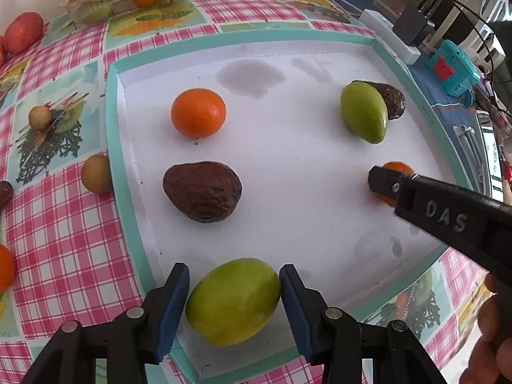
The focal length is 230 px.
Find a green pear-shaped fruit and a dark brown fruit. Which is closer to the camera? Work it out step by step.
Green pear-shaped fruit: at (364, 110), depth: about 14.1 cm
Dark brown fruit: at (205, 190), depth: about 11.8 cm
Depths: 11.8 < 14.1
Closer to the camera: dark brown fruit
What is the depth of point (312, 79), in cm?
18.1
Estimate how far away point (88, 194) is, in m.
0.141
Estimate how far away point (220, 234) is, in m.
0.139
